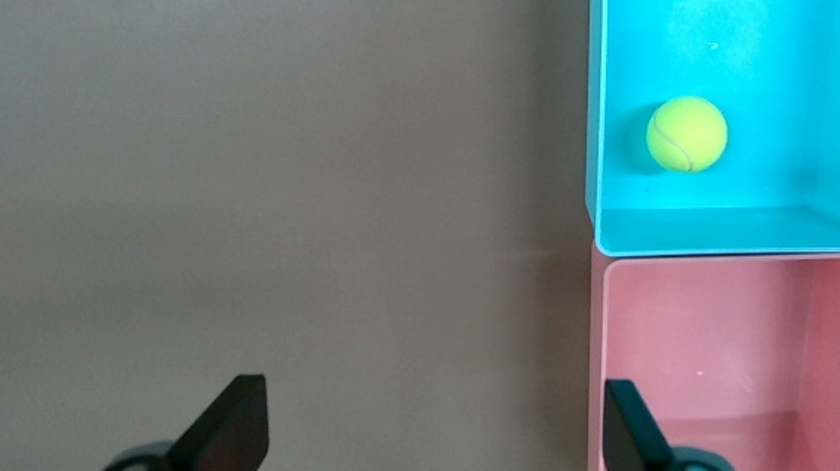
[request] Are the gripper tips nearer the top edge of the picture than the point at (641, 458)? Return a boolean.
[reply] true
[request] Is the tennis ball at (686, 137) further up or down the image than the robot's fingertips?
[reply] up
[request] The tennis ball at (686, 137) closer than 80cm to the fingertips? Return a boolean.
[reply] true
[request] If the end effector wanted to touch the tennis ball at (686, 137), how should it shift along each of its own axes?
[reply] 18.5cm right / 6.2cm up / 31.3cm forward
